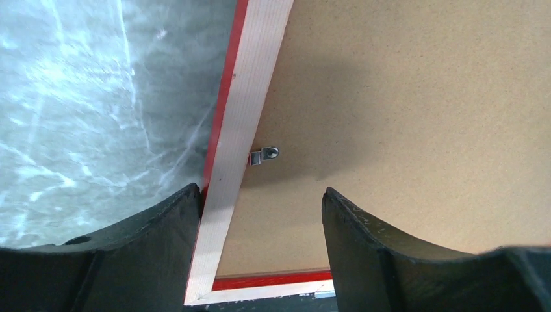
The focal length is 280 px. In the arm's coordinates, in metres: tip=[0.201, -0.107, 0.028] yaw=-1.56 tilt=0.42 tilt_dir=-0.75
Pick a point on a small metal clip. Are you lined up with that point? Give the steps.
Small metal clip: pixel (268, 153)
Spot straight below the gripper: (256, 173)
Error right in the image ≈ 0.007 m
Error up in the image ≈ 0.013 m
Image right, in the arm's axes = (cos(yaw), sin(yaw)) = (cos(-1.56), sin(-1.56)) = (0.011, -1.000)
Image up, in the arm's axes = (-sin(yaw), cos(yaw)) = (1.000, 0.011)
Move = error right × image right + error up × image up = 0.007 × (0.011, -1.000) + 0.013 × (1.000, 0.011) = (0.013, -0.007) m
New position = tip + move = (0.201, -0.107) + (0.013, -0.007) = (0.214, -0.114) m
Distance to move = √(0.013² + (-0.007)²) = 0.015 m
Lined up (within 0.02 m)? 0.015 < 0.02, so yes
